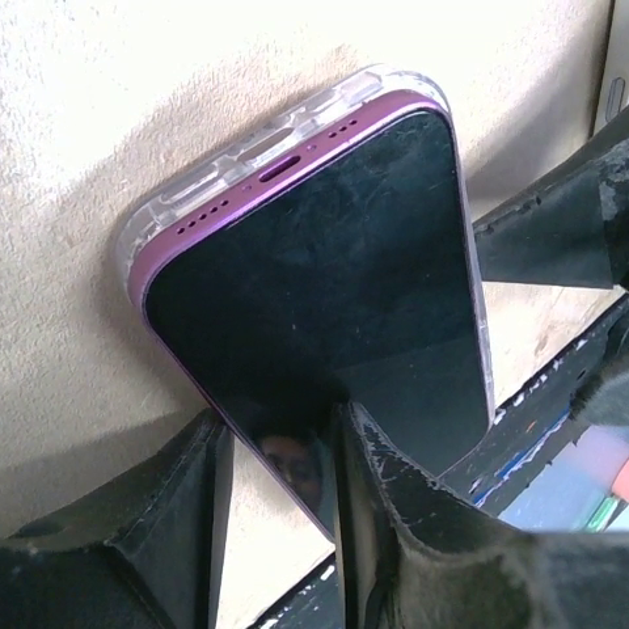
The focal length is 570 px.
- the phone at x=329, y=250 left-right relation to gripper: Right.
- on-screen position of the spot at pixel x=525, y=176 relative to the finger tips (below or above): Above.
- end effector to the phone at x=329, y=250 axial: 0.3 in.
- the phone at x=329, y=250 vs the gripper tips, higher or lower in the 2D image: Higher.
